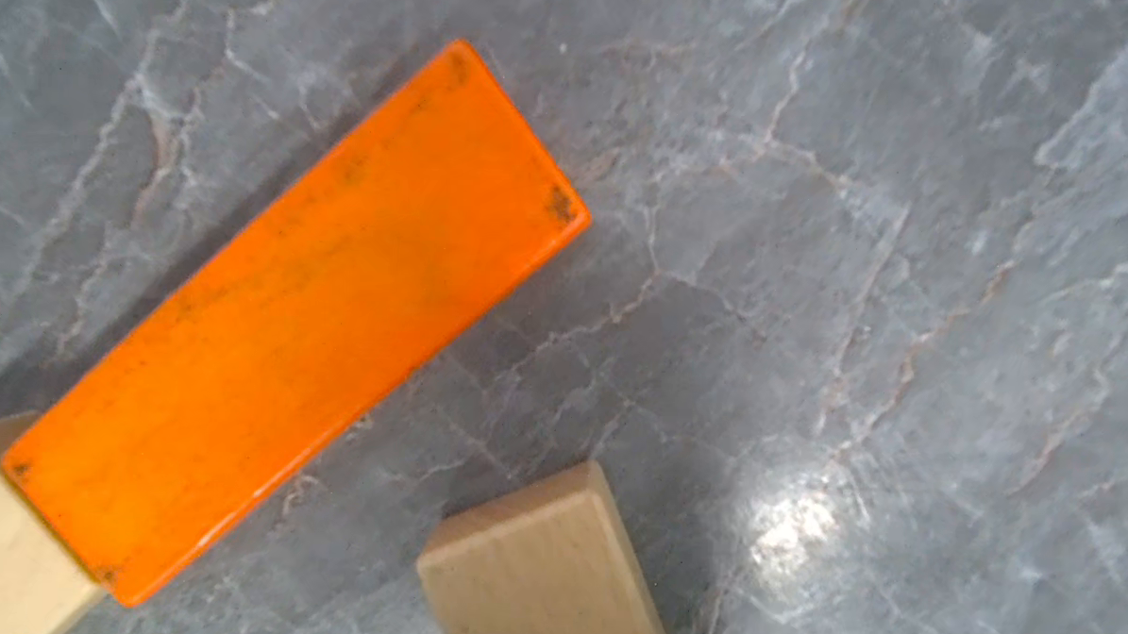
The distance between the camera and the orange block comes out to 87 millimetres.
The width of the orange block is 29 millimetres.
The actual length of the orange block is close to 90 millimetres.
